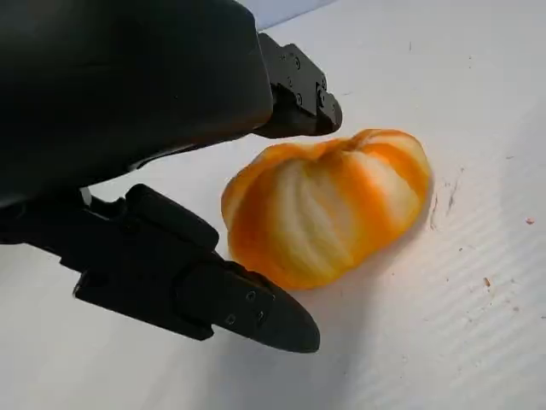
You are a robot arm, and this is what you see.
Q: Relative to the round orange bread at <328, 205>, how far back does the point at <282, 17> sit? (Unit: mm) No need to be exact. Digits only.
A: 366
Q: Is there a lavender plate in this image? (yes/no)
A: no
